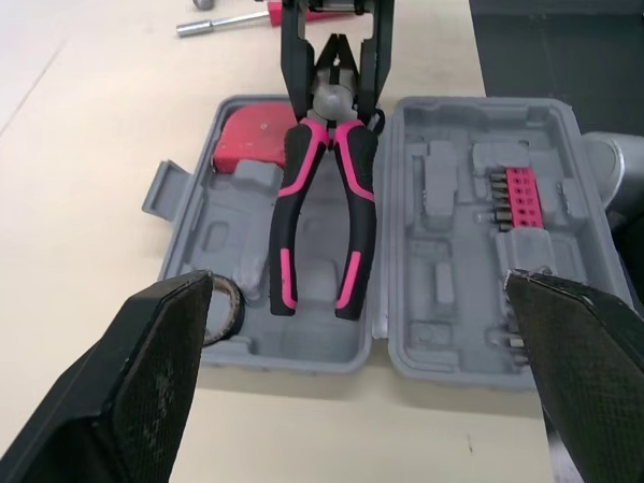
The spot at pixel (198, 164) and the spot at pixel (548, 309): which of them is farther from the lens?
the spot at pixel (198, 164)
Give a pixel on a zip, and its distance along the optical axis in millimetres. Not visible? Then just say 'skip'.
skip
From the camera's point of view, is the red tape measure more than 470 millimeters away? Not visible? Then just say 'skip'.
no
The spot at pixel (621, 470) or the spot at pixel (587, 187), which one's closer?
I'd say the spot at pixel (621, 470).
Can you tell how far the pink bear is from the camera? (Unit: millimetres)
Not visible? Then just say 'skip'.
skip
